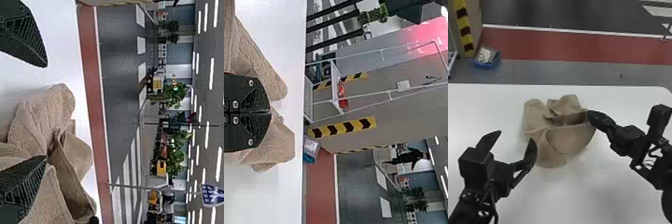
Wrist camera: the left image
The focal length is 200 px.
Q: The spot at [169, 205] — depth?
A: 986.8 cm.
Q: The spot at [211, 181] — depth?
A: 744.7 cm.
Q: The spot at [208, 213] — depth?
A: 772.7 cm.
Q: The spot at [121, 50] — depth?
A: 435.7 cm.
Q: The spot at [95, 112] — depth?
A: 294.4 cm.
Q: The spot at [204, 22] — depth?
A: 965.6 cm.
